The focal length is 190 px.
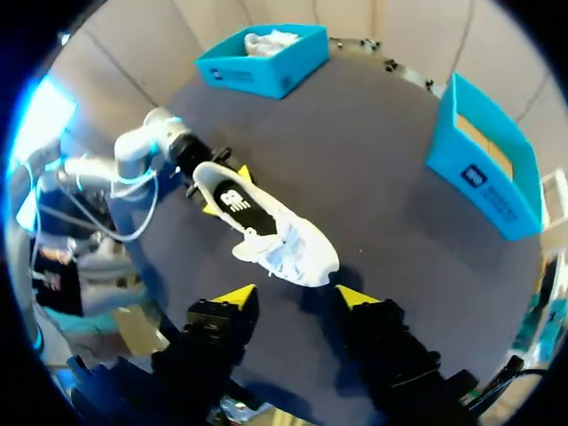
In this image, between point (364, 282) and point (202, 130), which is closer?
point (364, 282)

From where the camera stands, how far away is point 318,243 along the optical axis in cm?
28.1

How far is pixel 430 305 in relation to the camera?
0.892ft

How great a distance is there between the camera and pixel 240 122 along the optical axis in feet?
1.455

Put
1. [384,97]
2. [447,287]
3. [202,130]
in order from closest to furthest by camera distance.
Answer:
[447,287] < [384,97] < [202,130]

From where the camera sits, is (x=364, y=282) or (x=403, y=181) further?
(x=403, y=181)

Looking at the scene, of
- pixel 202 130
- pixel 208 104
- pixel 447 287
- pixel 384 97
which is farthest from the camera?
pixel 208 104

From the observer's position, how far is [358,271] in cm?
31.5

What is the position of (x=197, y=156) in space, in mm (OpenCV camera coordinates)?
(-191, -119, 310)

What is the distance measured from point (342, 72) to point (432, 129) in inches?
12.98

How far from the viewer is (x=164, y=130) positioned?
32.3 centimetres

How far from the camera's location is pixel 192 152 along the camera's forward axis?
29.6cm

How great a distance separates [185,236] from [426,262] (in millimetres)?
524

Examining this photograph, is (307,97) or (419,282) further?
(307,97)

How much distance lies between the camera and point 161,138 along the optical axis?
1.059 ft

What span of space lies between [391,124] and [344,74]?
0.250 meters

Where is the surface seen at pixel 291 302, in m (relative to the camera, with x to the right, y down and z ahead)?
(-0.009, 0.153, 0.318)

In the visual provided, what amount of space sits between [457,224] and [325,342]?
0.370 meters

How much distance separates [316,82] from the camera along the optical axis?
44.7 centimetres

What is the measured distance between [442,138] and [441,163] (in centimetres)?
6.3

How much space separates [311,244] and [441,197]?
0.311 meters

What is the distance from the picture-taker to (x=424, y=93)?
39.4cm

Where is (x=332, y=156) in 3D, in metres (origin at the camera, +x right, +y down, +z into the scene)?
(0.076, -0.131, 0.376)
